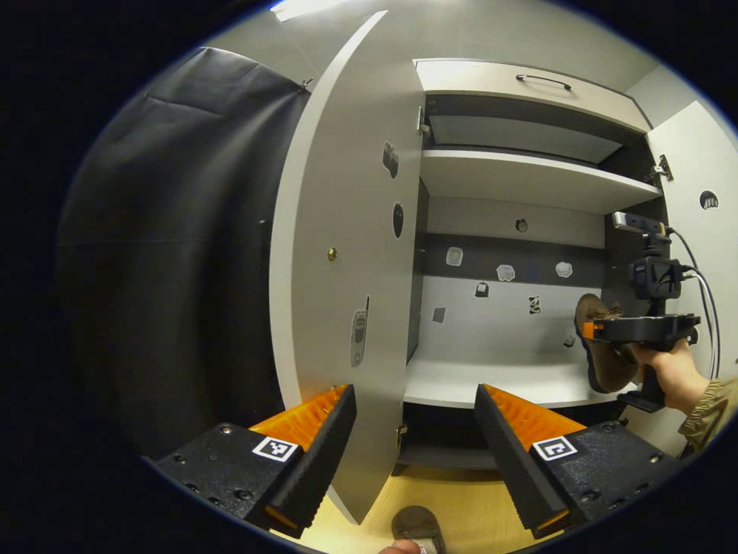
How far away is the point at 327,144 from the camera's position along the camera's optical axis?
0.11 meters

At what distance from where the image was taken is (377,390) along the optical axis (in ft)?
0.72

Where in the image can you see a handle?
[539, 79]

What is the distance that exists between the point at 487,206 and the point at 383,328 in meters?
0.48

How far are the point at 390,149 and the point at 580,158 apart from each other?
2.064ft

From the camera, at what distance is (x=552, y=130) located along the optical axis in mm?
326

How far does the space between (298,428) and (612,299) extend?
661mm

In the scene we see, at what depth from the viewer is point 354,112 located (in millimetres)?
127

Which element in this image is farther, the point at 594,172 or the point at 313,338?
the point at 594,172

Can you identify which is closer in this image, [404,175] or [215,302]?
[404,175]

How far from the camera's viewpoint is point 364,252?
0.17 meters

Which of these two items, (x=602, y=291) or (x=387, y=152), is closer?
(x=387, y=152)

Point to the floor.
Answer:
(462, 508)

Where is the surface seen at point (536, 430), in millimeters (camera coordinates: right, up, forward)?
(66, -75, 65)

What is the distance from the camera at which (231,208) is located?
0.55 m

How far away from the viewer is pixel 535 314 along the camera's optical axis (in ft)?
1.64

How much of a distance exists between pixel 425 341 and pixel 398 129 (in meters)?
0.54

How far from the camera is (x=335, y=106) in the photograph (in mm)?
107

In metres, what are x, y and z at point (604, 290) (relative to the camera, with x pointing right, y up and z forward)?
(0.586, -0.037, 0.405)
